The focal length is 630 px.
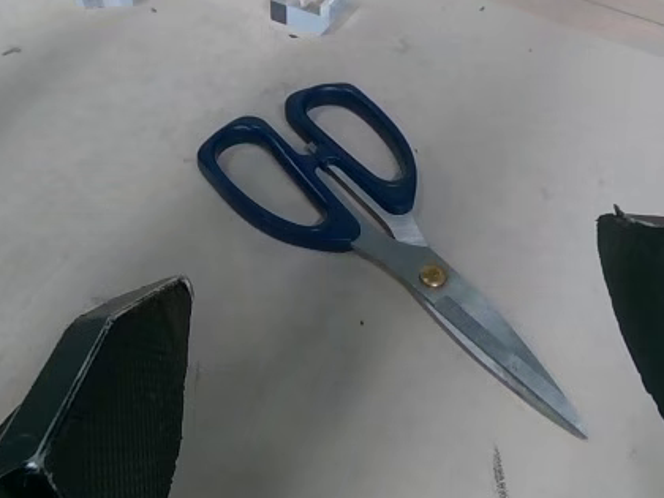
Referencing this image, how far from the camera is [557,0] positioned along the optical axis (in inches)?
13.18

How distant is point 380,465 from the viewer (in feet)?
0.579

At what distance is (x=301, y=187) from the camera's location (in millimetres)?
237

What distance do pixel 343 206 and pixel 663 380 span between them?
0.154 meters

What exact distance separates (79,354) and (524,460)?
0.147 m

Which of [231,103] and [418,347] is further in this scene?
[231,103]

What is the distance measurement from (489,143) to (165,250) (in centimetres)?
14.0

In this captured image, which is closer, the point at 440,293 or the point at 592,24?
the point at 440,293

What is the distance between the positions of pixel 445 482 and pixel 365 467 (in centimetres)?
2.2

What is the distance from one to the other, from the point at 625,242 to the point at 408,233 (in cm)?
13.7

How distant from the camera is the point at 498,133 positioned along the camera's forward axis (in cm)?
26.7

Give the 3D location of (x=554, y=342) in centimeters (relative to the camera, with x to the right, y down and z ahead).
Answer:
(7.3, 3.1, 20.6)

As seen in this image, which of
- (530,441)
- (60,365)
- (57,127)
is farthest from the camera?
(57,127)

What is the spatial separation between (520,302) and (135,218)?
13.7 centimetres

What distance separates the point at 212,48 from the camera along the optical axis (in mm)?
281

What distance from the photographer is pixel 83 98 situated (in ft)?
0.826

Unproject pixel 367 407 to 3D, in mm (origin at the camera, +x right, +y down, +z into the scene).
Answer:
(11, 47, 187)

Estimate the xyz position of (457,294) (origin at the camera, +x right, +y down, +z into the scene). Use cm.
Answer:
(4.3, 1.5, 21.2)

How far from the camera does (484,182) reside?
24.9 cm

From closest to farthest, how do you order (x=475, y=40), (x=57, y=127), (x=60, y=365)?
(x=60, y=365)
(x=57, y=127)
(x=475, y=40)

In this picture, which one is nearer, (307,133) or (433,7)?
(307,133)

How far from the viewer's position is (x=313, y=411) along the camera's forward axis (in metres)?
0.184

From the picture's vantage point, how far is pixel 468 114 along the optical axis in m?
0.272
